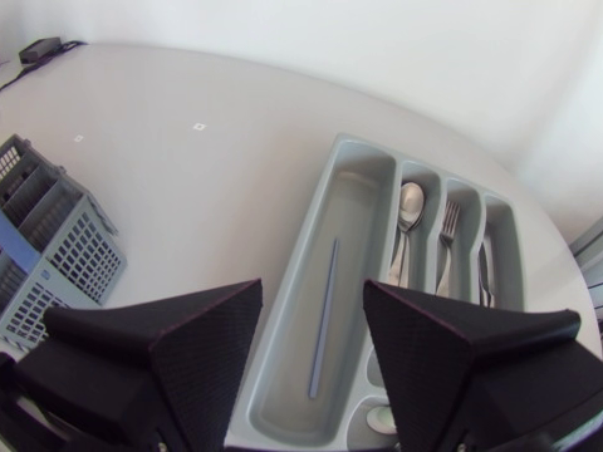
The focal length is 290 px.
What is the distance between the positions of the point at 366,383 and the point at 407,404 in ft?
0.496

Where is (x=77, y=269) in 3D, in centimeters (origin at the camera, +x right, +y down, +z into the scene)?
(-19.6, 4.0, 19.1)

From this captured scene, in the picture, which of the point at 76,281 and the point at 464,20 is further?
the point at 464,20

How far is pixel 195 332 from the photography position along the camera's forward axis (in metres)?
0.067

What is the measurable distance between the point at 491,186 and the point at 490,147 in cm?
16.4

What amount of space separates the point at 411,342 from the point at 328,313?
20.9cm

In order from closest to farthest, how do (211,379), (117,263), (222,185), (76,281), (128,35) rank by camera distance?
1. (211,379)
2. (76,281)
3. (117,263)
4. (222,185)
5. (128,35)

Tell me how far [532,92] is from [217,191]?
627mm

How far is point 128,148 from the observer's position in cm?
37.1

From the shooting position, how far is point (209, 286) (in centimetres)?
27.9

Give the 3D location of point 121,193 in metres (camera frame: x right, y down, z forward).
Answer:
(-0.241, -0.039, 0.325)

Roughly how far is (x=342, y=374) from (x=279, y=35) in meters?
0.620

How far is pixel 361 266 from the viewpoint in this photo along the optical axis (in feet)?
1.028

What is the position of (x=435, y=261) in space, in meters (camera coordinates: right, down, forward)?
(0.155, 0.043, 0.306)

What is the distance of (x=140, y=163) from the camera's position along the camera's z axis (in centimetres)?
35.8

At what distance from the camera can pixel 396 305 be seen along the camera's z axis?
8.9 centimetres

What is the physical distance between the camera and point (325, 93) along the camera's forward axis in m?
0.528

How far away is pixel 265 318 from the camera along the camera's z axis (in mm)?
268

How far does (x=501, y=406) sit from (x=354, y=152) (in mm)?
355

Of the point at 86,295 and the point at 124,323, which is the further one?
the point at 86,295

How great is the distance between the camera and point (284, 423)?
0.211 metres

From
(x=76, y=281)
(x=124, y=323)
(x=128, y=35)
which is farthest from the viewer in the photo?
(x=128, y=35)

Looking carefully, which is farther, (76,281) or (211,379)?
(76,281)
